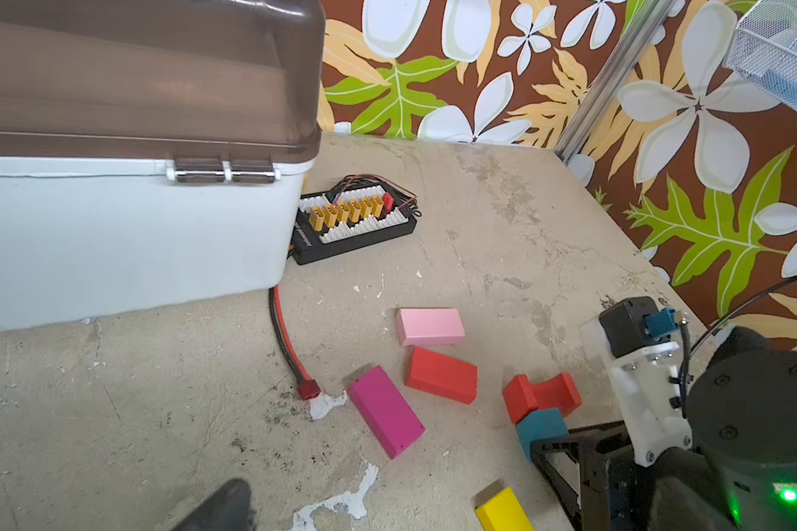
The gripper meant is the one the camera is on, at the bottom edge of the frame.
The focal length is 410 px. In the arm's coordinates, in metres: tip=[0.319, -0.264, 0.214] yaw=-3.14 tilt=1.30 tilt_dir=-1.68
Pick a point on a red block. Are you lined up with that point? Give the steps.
Red block: at (441, 375)
Spot straight below the gripper: below the image
Offset right in the image ≈ 0.067 m
Offset up in the image ≈ 0.163 m
Image right, in the arm's axes = (cos(yaw), sin(yaw)) = (cos(-3.14), sin(-3.14)) = (-1.000, -0.002)
Image up, in the arm's axes = (-sin(yaw), cos(yaw)) = (0.002, -1.000)
Move = offset right * image right + offset up * image up = 0.067 * (-1.000, -0.002) + 0.163 * (0.002, -1.000) = (-0.067, -0.163) m
New position = tip + move = (0.319, -0.264) + (-0.067, -0.163) = (0.252, -0.427) m
Length of the move = sqrt((-0.067)^2 + (-0.163)^2) = 0.176 m
Lined up (within 0.02 m)? 0.176 >= 0.02, so no
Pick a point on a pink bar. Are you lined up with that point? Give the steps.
Pink bar: at (392, 421)
Spot straight below the gripper: below the image
Offset right in the image ≈ 0.030 m
Offset up in the image ≈ 0.118 m
Image right, in the arm's axes = (cos(yaw), sin(yaw)) = (cos(-3.14), sin(-3.14)) = (-1.000, -0.002)
Image up, in the arm's axes = (-sin(yaw), cos(yaw)) = (0.002, -1.000)
Move = offset right * image right + offset up * image up = 0.030 * (-1.000, -0.002) + 0.118 * (0.002, -1.000) = (-0.030, -0.118) m
New position = tip + move = (0.319, -0.264) + (-0.030, -0.118) = (0.289, -0.382) m
Length of the move = sqrt((-0.030)^2 + (-0.118)^2) = 0.122 m
Lined up (within 0.02 m)? 0.122 >= 0.02, so no
